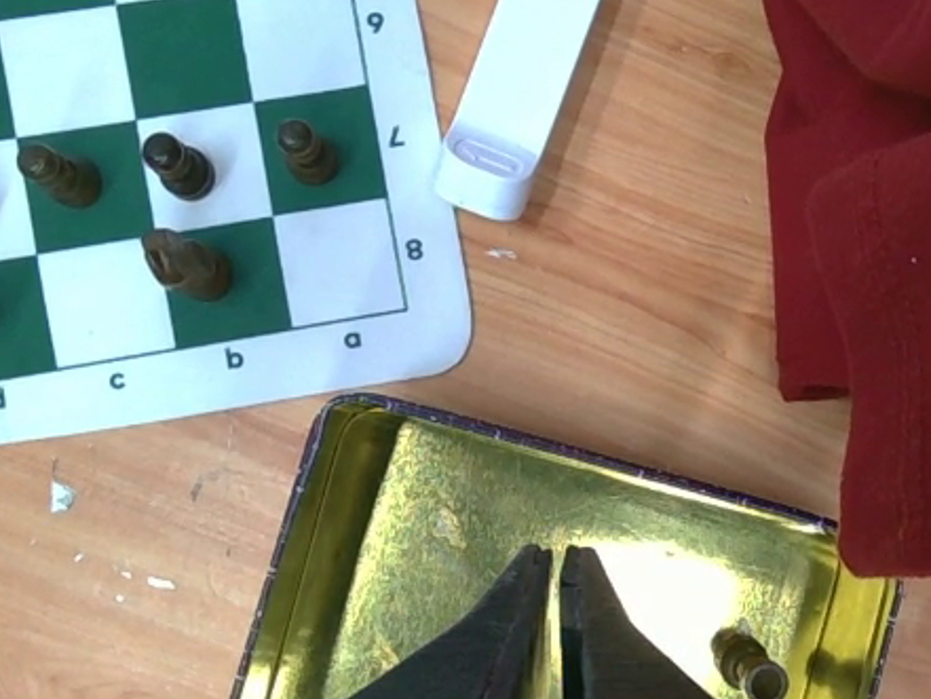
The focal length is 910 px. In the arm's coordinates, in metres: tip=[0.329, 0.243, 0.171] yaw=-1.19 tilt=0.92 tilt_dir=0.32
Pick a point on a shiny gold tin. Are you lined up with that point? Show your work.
Shiny gold tin: pixel (431, 490)
Going straight down, the gripper lands at: (537, 536)
Offset right in the picture: about -0.034 m
Offset up in the picture: about 0.015 m
Picture right, in the arm's axes = (cos(yaw), sin(yaw)) = (cos(-1.19), sin(-1.19)) = (0.372, -0.928)
Picture up, in the arm's axes = (-sin(yaw), cos(yaw)) = (0.928, 0.372)
Move = offset right * picture right + offset up * picture up = -0.034 * (0.372, -0.928) + 0.015 * (0.928, 0.372) = (0.001, 0.037) m
Goal = tip + move = (0.329, 0.243) + (0.001, 0.037) = (0.330, 0.280) m
Length of the move = sqrt(0.001^2 + 0.037^2) = 0.037 m
Lined up (within 0.02 m)? 0.037 >= 0.02, so no
